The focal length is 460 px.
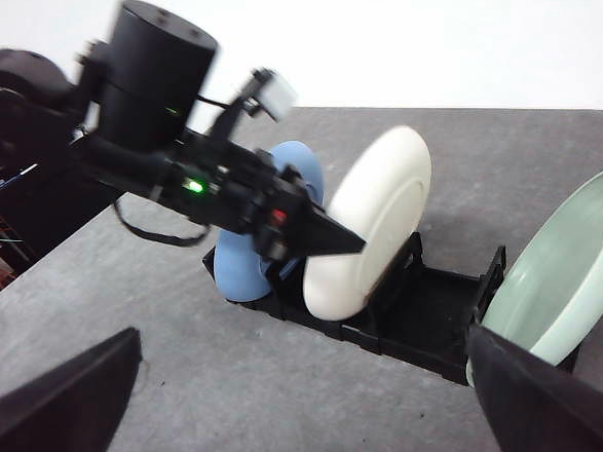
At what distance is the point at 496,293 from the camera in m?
0.447

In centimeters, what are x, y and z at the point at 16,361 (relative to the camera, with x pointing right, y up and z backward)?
(-40.5, -19.2, -66.5)

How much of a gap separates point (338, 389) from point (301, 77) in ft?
2.285

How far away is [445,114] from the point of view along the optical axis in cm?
79.7

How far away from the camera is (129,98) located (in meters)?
0.305

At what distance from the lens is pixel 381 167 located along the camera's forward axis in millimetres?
370

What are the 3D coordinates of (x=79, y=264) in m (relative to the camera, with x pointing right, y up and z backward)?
(-0.386, -0.067, -0.816)

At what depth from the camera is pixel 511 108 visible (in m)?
0.745

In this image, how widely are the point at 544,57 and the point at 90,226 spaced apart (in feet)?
2.736

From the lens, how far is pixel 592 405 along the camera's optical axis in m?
0.079

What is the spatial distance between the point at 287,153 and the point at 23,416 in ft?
1.391

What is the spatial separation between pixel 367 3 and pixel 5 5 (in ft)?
4.327

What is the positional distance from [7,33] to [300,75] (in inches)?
49.58

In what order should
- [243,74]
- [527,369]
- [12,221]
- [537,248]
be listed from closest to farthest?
1. [527,369]
2. [537,248]
3. [243,74]
4. [12,221]

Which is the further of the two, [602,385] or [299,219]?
[602,385]

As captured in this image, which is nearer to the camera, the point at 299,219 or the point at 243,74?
the point at 299,219

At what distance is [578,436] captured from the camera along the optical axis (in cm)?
7.4

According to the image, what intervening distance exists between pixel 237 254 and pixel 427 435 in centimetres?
24.1

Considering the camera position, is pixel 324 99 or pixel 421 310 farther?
pixel 324 99

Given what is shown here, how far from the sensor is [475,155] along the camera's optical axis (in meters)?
0.681

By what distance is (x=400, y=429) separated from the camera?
16.17 inches

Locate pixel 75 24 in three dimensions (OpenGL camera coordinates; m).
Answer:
(-0.641, 0.573, -1.334)

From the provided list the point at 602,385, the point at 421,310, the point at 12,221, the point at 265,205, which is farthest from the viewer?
the point at 12,221
